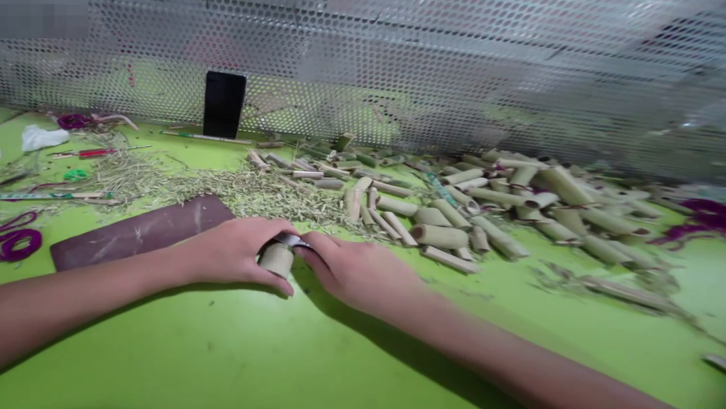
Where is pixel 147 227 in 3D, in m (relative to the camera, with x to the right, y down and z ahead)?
(-0.256, 0.048, 0.199)

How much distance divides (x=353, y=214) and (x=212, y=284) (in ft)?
0.84

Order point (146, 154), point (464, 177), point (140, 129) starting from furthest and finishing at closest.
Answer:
point (464, 177), point (140, 129), point (146, 154)

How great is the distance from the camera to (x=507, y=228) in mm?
553

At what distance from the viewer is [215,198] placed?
28.2cm

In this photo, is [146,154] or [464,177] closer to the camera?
[146,154]

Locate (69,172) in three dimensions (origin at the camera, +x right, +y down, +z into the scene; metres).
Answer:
(-0.402, -0.057, 0.161)

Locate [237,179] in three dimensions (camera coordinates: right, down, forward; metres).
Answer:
(-0.190, -0.052, 0.324)

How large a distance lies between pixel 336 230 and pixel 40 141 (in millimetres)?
531

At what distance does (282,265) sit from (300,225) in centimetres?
10.2

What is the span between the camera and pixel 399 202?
1.468 feet

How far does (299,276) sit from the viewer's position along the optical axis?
279 mm

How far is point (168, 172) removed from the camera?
0.880ft

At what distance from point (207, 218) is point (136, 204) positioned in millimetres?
108

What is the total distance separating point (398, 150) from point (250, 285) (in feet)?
1.75

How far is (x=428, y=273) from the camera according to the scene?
388 millimetres

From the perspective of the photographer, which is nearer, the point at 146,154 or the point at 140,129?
the point at 146,154

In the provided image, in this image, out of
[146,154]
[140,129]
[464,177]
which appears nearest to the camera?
[146,154]

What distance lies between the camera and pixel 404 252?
39.5 cm

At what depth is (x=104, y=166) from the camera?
0.20 metres

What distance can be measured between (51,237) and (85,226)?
3.7 centimetres

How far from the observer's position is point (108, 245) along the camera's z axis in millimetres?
159
